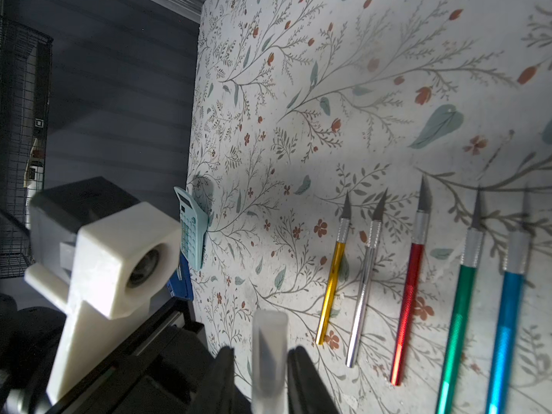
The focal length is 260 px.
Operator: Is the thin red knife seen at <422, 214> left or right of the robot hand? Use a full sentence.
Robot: Compared with the jaws, the thin red knife seen at <422, 214> is off to the right.
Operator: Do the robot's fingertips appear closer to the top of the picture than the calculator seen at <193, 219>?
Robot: No.
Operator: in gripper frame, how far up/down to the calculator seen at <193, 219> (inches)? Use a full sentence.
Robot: The gripper's vertical error to the calculator seen at <193, 219>, expressed in its own frame, is 5.4 inches down.
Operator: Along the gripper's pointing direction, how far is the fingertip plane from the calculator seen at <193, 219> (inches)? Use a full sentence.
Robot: Measured along the approach axis, the fingertips are short of the calculator seen at <193, 219> by 14.6 inches.
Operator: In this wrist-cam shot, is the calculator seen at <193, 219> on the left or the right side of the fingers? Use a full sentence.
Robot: To line up with the calculator seen at <193, 219>, the gripper must shift left.
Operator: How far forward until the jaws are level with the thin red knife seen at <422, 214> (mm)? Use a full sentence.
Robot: The fingertips would draw level with the thin red knife seen at <422, 214> after a forward move of 90 millimeters.
